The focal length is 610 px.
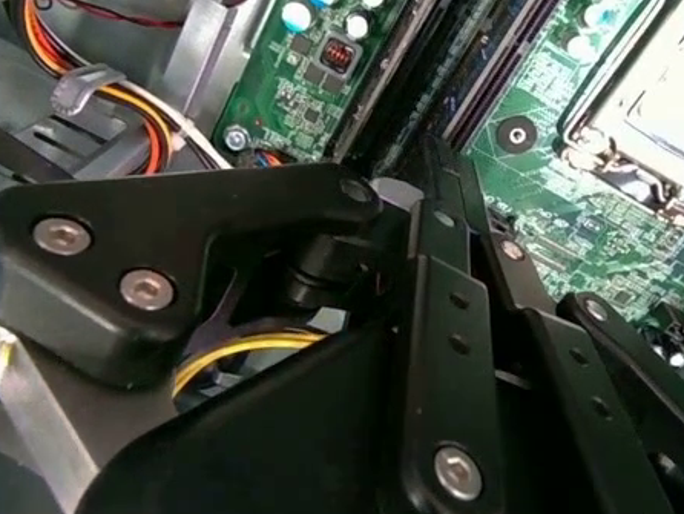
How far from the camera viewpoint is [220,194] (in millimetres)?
99

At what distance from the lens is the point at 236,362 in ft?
0.80

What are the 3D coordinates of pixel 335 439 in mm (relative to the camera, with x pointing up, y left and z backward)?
(-21, 1, -72)

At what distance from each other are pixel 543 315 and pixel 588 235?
10.3cm

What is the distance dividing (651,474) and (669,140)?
12.4 centimetres

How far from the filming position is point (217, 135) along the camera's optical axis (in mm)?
190

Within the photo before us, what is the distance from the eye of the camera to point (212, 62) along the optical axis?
185mm

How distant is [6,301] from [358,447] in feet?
0.15

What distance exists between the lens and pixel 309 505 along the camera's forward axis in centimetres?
6.4

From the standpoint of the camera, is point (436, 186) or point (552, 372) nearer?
point (552, 372)

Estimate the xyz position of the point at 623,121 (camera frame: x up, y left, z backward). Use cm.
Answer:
(3.9, -8.2, -16.7)

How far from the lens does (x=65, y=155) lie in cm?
20.5

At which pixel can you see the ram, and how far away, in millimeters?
[520,20], 155 millimeters

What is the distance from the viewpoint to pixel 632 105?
165 millimetres

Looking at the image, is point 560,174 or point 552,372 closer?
point 552,372

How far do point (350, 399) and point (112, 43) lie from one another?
0.16 metres

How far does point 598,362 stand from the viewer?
0.314ft

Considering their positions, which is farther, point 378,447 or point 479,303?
point 479,303
